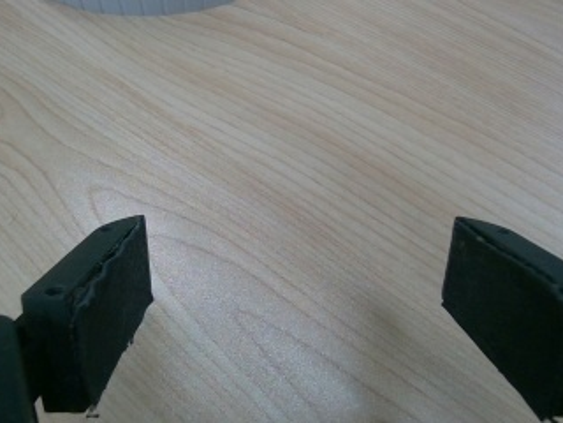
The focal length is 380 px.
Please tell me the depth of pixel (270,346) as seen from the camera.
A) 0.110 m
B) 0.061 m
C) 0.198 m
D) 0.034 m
A)
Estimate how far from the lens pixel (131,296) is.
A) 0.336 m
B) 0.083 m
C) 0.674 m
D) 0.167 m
B)
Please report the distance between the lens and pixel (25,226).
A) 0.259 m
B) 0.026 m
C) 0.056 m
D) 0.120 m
D)
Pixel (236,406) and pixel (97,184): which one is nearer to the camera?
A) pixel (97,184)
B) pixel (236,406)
B)
